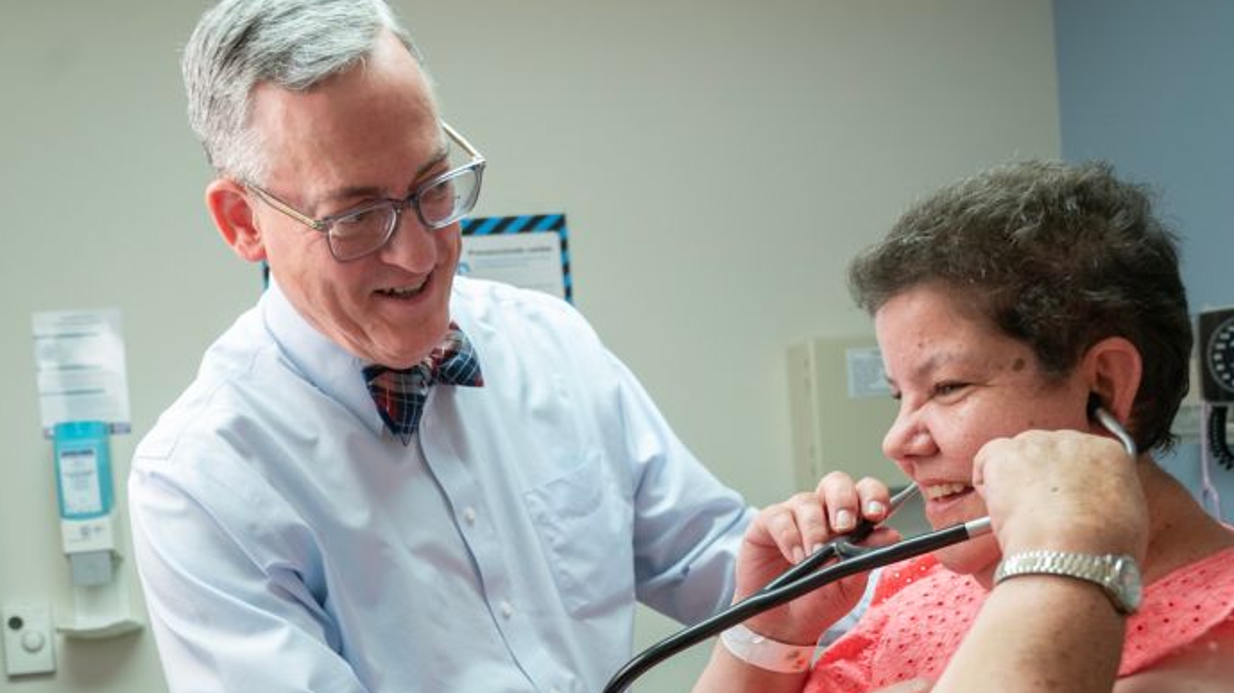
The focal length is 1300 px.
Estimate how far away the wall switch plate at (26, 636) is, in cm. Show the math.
Edges: (29, 602), (29, 677)
Real size ≈ 15.0 cm
Apparent size = 677 − 602 = 75 px
Depth = focal length × real size ÷ apparent size = 1300 × 15.0 ÷ 75 = 260.0 cm
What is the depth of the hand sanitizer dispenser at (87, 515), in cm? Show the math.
Edges: (80, 420), (90, 589)
Real size ≈ 33.6 cm
Apparent size = √((90 − 80)² + (589 − 420)²) = 169 px
Depth = focal length × real size ÷ apparent size = 1300 × 33.6 ÷ 169 = 258.5 cm
